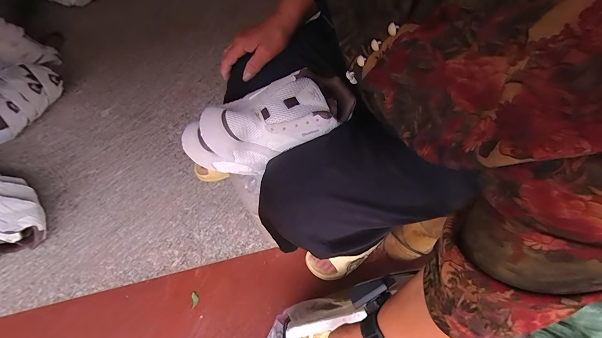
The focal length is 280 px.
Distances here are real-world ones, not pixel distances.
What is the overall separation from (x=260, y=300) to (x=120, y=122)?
75.9cm

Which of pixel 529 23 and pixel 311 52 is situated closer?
pixel 529 23

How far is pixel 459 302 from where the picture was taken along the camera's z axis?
26.1 cm

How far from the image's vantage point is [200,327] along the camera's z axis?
2.219 feet

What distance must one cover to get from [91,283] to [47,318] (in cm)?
12.9

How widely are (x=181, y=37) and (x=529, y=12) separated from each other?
1203 millimetres

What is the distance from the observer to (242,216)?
793mm

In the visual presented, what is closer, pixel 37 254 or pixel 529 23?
pixel 529 23

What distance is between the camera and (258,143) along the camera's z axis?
0.40 m

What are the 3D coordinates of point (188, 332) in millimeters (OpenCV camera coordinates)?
(-270, 393, 671)

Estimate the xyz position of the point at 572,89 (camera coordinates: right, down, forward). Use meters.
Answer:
(0.132, -0.039, 0.137)

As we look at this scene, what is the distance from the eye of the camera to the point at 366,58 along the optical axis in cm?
28.2

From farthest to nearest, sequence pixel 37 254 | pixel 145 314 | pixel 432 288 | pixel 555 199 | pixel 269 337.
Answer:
pixel 37 254, pixel 145 314, pixel 269 337, pixel 432 288, pixel 555 199

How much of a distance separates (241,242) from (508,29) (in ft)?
2.36

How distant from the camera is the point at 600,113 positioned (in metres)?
0.13

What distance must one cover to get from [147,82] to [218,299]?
801mm

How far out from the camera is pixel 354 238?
39.9cm

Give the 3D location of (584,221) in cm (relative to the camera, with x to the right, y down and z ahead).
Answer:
(15.3, 2.8, 15.1)

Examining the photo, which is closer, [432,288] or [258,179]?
[432,288]

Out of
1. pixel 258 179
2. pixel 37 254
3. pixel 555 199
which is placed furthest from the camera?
pixel 37 254

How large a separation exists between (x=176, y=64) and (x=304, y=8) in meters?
0.79

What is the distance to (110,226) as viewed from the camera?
814mm

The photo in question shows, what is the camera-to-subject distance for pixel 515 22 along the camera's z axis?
0.504 ft
